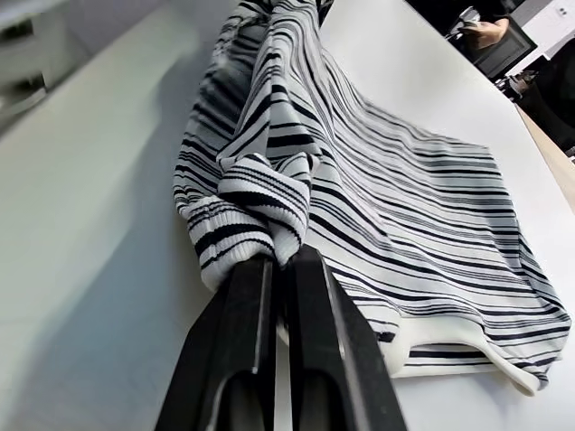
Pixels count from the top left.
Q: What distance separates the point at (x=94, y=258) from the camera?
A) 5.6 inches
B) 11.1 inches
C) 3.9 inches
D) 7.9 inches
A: C
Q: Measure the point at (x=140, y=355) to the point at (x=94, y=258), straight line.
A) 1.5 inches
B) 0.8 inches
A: A
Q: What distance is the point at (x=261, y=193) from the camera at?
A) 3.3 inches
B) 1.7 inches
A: A
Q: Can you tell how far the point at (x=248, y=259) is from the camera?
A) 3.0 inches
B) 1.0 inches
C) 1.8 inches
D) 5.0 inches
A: A
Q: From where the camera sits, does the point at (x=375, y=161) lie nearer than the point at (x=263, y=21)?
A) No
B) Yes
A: A
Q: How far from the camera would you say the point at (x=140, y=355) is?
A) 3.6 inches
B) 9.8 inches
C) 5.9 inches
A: A
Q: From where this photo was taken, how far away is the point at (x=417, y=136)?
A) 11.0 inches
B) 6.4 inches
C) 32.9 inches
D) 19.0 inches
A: A
